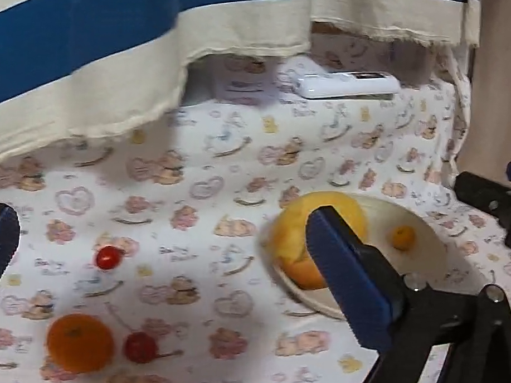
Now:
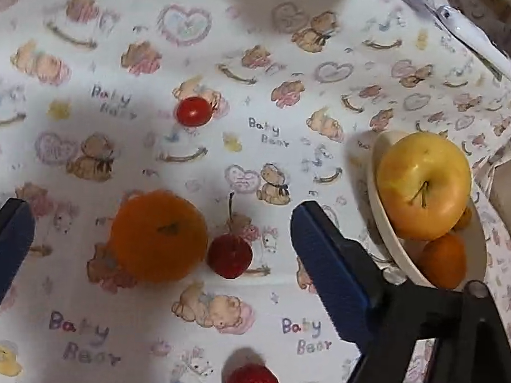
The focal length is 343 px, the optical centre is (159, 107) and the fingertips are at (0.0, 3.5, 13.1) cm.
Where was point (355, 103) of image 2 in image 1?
[251, 199]
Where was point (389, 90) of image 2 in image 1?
[274, 174]
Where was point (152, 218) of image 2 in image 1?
[63, 328]
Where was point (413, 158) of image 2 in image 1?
[287, 225]
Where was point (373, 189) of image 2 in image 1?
[273, 263]
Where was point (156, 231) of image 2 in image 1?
[65, 336]
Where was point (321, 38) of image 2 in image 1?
[176, 170]
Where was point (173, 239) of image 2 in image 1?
[78, 340]
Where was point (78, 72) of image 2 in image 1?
[22, 252]
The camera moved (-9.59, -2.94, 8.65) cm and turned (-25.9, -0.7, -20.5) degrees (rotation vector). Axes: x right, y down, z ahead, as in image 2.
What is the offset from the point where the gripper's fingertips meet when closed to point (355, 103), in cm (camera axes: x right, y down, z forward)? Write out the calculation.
In image 1: (251, 199)
Lens distortion: too large to triangulate
Depth ≈ 29.6 cm
Right of the camera ≈ 19.1 cm
Down from the camera ≈ -0.4 cm
From the fingertips = (right, down, depth) - fingertips = (19.1, -0.4, 29.6) - (0.0, 3.5, 13.1) = (19.1, -3.9, 16.5) cm
Between the fingers? no
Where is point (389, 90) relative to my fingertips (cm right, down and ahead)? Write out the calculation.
In image 1: (274, 174)
Lens distortion: too large to triangulate
Depth ≈ 27.4 cm
Right of the camera ≈ 22.0 cm
Down from the camera ≈ -1.7 cm
From the fingertips = (right, down, depth) - fingertips = (22.0, -1.7, 27.4) - (0.0, 3.5, 13.1) = (22.0, -5.2, 14.3) cm
Between the fingers? no
